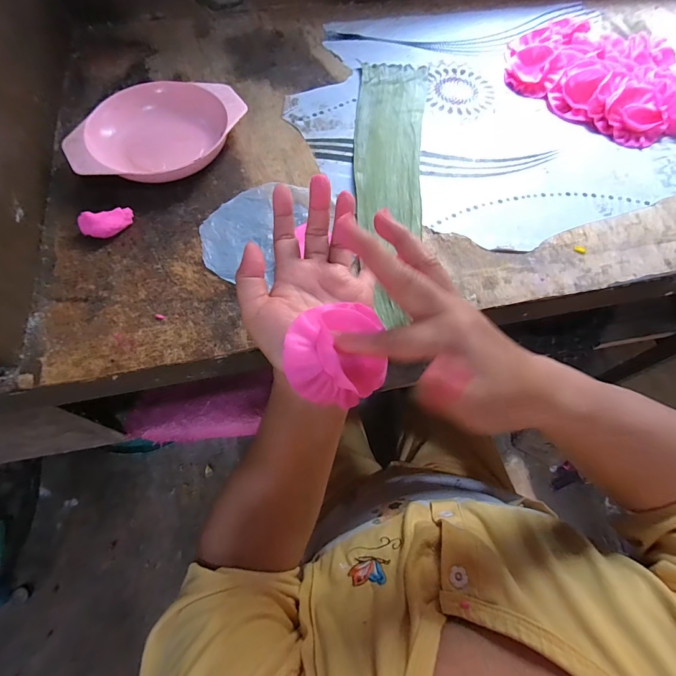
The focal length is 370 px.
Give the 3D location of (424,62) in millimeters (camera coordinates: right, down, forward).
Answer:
(115, -367, 503)

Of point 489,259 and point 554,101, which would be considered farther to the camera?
point 554,101

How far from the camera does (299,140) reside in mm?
438

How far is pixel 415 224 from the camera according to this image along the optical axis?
1.232 ft

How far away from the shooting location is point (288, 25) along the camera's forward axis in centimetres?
53.8

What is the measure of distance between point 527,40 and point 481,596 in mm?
656

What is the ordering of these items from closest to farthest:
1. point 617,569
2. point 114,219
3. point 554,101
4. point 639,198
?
point 617,569 → point 114,219 → point 639,198 → point 554,101

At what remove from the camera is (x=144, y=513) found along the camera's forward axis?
0.938m

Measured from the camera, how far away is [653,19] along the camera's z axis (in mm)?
567

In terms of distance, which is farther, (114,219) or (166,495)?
(166,495)

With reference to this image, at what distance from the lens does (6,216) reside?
0.323 metres

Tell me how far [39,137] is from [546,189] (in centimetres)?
55.2

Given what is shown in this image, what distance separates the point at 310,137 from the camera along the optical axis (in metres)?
0.441

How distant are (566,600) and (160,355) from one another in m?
0.334

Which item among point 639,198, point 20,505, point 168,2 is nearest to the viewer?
point 639,198

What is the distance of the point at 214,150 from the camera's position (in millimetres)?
409

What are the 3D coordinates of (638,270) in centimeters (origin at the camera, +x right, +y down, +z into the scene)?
(29.2, -6.6, 36.4)

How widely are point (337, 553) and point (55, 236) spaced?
404 millimetres

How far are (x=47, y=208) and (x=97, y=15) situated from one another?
351mm

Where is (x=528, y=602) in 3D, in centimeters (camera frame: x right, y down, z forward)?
(11.5, 16.0, 22.1)

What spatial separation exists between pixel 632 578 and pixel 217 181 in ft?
1.571

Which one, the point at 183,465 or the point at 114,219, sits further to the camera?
the point at 183,465

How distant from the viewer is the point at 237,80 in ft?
1.579
